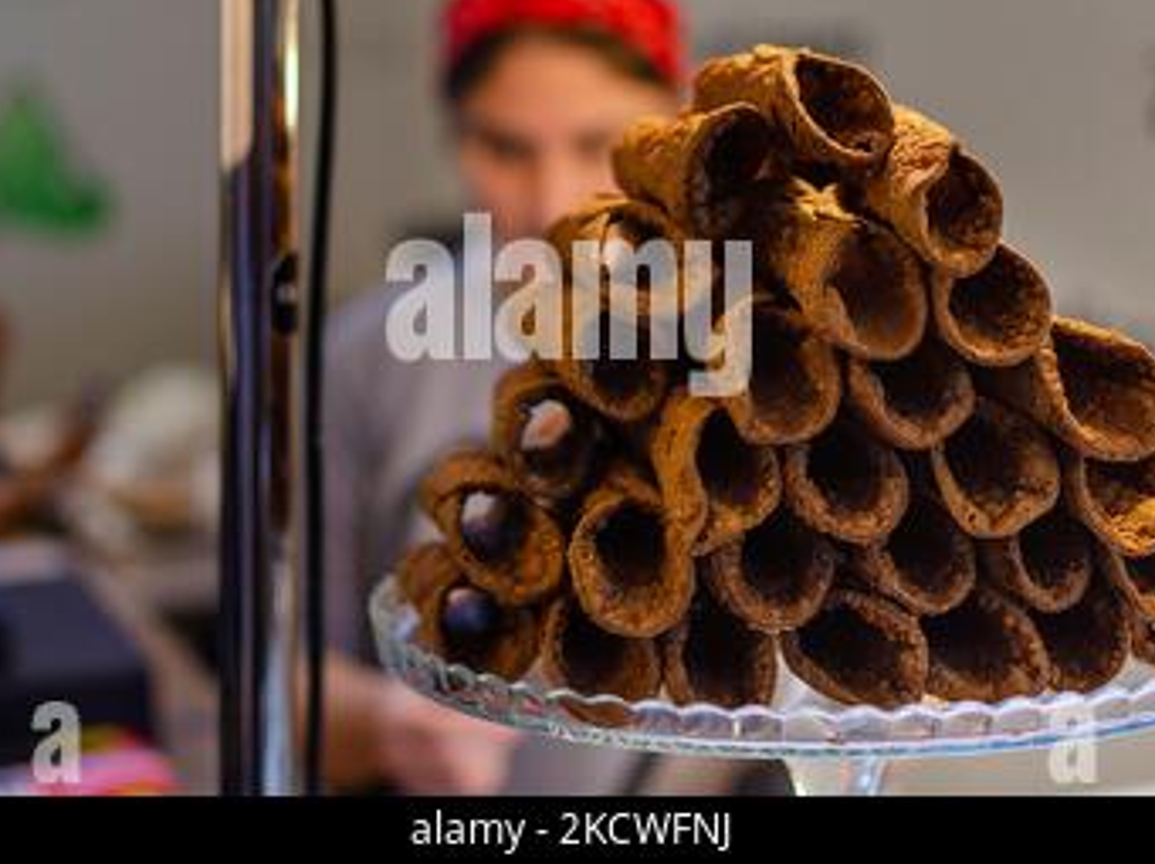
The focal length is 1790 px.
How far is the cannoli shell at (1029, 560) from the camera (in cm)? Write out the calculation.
Opposite edges: (996, 584), (1090, 541)
Real size ≈ 3.4 cm
Size in pixels = √((1090 - 996)² + (584 - 541)²) = 103 px
Distance = focal length × real size / size in pixels = 1790 × 3.4 / 103 = 59.1 cm
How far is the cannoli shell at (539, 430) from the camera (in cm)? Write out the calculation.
Opposite edges: (497, 381), (586, 480)
Real size ≈ 4.7 cm
Size in pixels = √((586 - 497)² + (480 - 381)²) = 133 px
Distance = focal length × real size / size in pixels = 1790 × 4.7 / 133 = 63.3 cm
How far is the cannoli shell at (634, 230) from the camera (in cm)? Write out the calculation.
Opposite edges: (546, 230), (721, 312)
Real size ≈ 6.8 cm
Size in pixels = √((721 - 546)² + (312 - 230)²) = 193 px
Distance = focal length × real size / size in pixels = 1790 × 6.8 / 193 = 63.1 cm
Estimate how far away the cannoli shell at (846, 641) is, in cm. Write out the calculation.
Opposite edges: (781, 648), (927, 648)
Real size ≈ 4.8 cm
Size in pixels = 927 - 781 = 146 px
Distance = focal length × real size / size in pixels = 1790 × 4.8 / 146 = 58.8 cm
